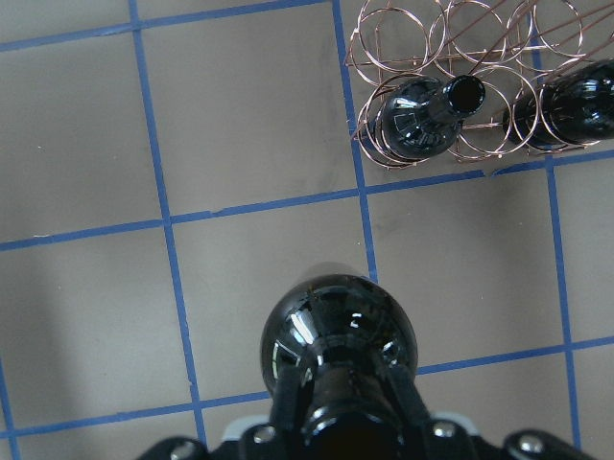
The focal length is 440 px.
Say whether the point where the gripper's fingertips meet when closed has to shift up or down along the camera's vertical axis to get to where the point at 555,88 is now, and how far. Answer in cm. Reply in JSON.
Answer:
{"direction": "up", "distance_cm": 19.5}

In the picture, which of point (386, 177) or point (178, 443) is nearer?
point (178, 443)

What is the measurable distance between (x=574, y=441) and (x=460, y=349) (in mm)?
202

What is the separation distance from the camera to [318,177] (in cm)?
55.0

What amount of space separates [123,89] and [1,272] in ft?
0.898

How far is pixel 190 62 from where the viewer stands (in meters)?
0.537

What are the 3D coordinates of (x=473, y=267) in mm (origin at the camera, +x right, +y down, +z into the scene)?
(204, 52, 563)

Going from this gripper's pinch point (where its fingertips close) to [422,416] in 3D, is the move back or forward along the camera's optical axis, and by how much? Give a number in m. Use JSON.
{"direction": "back", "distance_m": 0.040}

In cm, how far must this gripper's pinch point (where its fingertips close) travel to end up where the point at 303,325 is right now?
5.1

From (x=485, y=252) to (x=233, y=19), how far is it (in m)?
0.424

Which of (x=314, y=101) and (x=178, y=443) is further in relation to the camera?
(x=314, y=101)

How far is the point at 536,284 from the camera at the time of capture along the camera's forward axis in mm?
567

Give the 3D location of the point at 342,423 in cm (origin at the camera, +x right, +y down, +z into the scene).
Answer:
(0.8, 5.1, 11.6)

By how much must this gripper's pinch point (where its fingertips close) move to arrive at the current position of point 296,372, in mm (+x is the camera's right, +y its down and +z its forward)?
(-16, -10, -8)

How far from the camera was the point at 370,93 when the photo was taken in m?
0.545

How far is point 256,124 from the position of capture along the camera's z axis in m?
0.544

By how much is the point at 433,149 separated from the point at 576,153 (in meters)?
0.284

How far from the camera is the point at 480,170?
1.819 ft

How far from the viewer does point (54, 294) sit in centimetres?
55.2

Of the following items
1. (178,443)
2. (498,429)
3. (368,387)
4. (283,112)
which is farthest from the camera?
(498,429)

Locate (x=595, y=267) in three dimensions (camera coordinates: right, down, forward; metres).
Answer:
(0.363, 0.053, 0.567)

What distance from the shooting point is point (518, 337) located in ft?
1.874

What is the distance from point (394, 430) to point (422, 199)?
0.466 metres

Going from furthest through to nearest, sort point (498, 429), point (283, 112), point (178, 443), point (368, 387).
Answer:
point (498, 429)
point (283, 112)
point (368, 387)
point (178, 443)

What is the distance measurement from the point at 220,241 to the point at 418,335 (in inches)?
11.01

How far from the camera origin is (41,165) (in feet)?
1.773

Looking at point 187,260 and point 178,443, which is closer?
point 178,443
